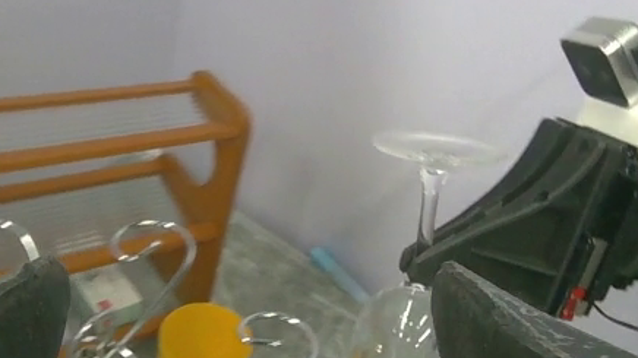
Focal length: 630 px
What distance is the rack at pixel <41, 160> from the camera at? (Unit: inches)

20.1

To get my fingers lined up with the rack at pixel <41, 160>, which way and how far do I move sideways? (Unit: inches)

left 7.3

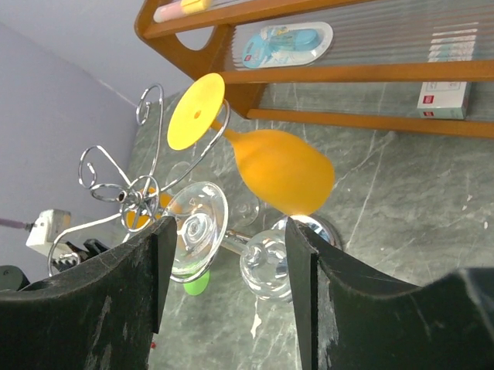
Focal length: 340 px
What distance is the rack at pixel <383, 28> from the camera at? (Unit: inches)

16.7

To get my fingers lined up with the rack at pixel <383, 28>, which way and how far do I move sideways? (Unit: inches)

right 7.2

